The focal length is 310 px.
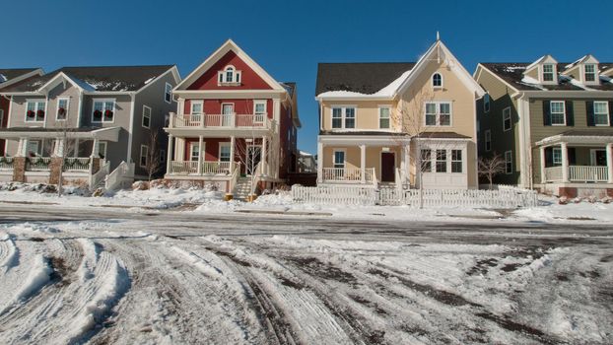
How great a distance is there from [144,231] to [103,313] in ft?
17.0

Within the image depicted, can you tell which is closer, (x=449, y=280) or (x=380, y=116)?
(x=449, y=280)

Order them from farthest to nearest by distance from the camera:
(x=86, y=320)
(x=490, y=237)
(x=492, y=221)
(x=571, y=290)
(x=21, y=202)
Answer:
(x=21, y=202)
(x=492, y=221)
(x=490, y=237)
(x=571, y=290)
(x=86, y=320)

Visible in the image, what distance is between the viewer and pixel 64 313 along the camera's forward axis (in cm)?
272

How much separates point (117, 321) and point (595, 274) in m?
6.12

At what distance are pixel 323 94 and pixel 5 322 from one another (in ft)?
71.7

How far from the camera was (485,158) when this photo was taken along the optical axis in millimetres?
26406

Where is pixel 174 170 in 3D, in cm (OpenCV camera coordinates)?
(-910, -17, 2150)

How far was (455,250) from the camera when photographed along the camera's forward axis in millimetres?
5863

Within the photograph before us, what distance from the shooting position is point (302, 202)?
1711 centimetres

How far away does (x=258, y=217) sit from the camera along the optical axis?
40.0 feet

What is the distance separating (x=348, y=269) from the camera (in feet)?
14.6

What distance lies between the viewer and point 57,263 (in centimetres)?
442

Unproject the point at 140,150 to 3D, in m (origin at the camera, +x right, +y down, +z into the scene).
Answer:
(-13.67, -1.83, 25.58)

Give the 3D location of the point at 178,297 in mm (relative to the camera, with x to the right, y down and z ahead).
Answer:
(-1340, 1309, 3262)

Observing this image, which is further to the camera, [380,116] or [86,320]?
[380,116]

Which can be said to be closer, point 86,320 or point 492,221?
point 86,320

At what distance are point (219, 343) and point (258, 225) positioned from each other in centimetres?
704

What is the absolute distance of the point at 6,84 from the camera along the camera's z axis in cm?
2841

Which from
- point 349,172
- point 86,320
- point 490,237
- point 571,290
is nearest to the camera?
point 86,320

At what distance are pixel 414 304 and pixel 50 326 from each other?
3250mm

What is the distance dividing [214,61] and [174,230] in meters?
19.6

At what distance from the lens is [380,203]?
55.1ft
